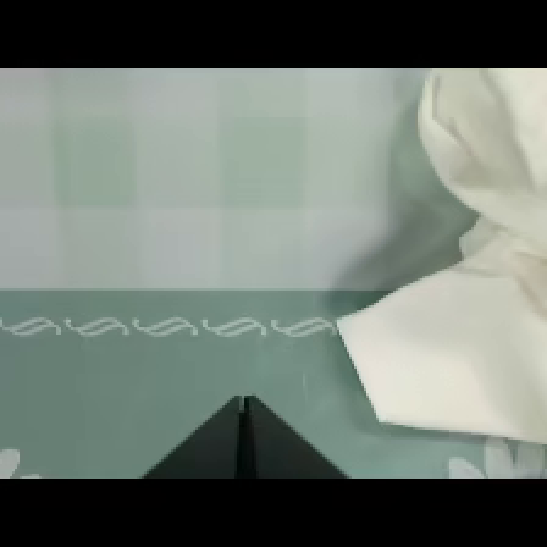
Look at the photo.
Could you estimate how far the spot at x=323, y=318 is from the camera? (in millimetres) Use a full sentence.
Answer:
From the viewpoint of this photo, the spot at x=323, y=318 is 288 mm away.
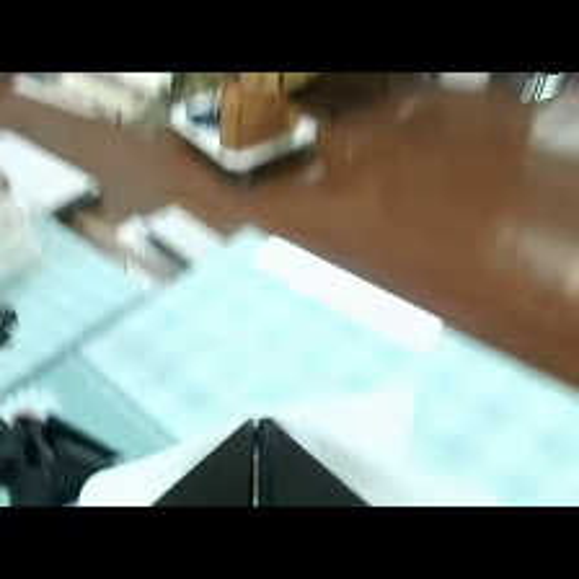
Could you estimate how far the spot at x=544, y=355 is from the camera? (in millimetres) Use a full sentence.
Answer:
From the viewpoint of this photo, the spot at x=544, y=355 is 769 mm away.
